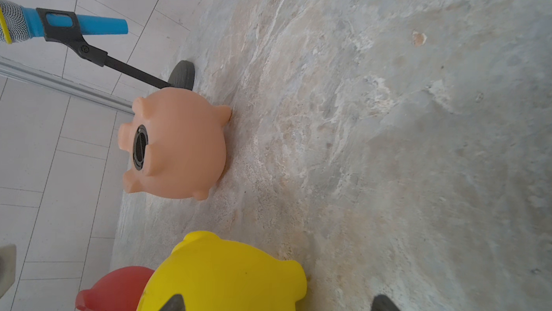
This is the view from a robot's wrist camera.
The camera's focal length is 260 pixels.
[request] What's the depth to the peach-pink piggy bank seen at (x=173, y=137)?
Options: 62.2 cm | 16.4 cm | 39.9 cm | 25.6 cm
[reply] 25.6 cm
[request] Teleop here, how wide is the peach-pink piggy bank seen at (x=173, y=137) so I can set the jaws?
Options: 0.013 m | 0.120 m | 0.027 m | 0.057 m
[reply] 0.120 m
